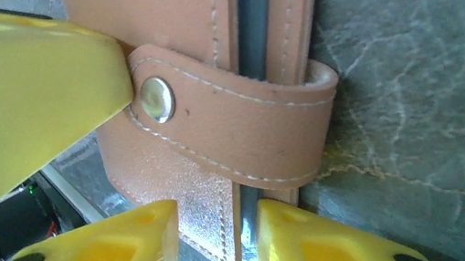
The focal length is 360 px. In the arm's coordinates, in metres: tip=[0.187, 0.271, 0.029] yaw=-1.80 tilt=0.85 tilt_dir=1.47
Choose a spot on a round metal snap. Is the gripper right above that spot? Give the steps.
Round metal snap: at (156, 97)
Spot straight below the gripper: (217, 216)
Offset right in the picture: about -0.012 m
Offset up in the picture: about 0.036 m
Picture right, in the arm's axes = (cos(yaw), sin(yaw)) = (cos(-1.80), sin(-1.80)) = (-0.227, -0.974)
Picture up, in the arm's axes = (-sin(yaw), cos(yaw)) = (0.974, -0.227)
Move = offset right * picture right + offset up * picture up = -0.012 * (-0.227, -0.974) + 0.036 * (0.974, -0.227) = (0.038, 0.004) m
Goal = tip + move = (0.187, 0.271) + (0.038, 0.004) = (0.225, 0.275) m
Length of the move = sqrt(0.038^2 + 0.004^2) = 0.038 m
Lined up (within 0.02 m)? 0.038 >= 0.02, so no
